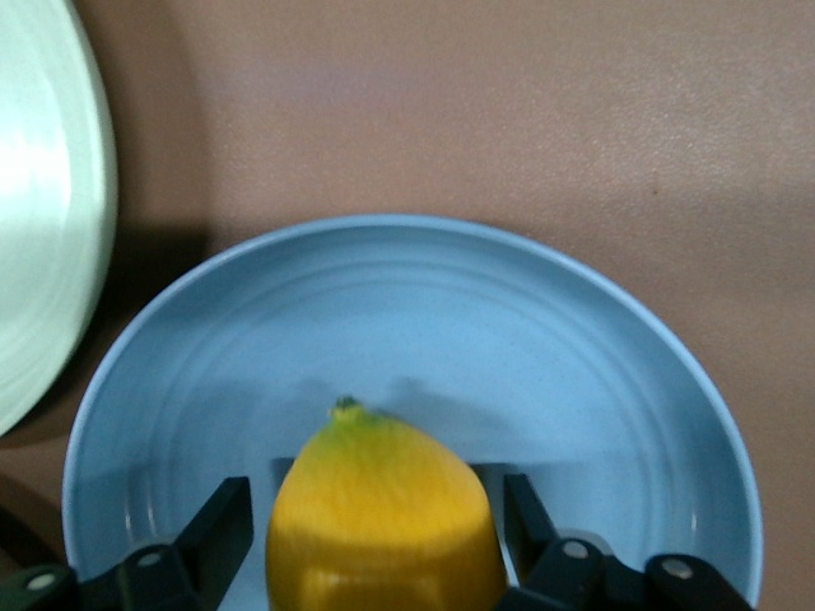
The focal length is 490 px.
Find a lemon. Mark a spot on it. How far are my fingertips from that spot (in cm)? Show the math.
Where the fingertips would meet: at (378, 486), depth ≈ 16.4 cm
Lemon: at (380, 522), depth ≈ 10.8 cm
Ahead = object depth - fingertip depth = 10.8 - 16.4 = -5.6 cm
Right of the fingertips ≈ 0.4 cm
Down from the fingertips ≈ -1.3 cm
Distance = √(ahead² + right² + down²) = √((-5.6)² + 0.4² + (-1.3)²) = 5.8 cm
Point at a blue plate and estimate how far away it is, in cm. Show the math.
Position in the image: (462, 327)
Edge pixels: (77, 416), (724, 406)
Span in the image = √((724 - 77)² + (416 - 406)²) = 647 px
Actual span ≈ 17.1 cm
Distance = focal length · actual span / span in the image = 490 · 17.1 / 647 = 13.0 cm
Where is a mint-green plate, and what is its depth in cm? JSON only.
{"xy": [57, 159], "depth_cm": 14.2}
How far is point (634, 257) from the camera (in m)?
0.143
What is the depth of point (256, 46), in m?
0.139
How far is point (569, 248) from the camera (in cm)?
14.4
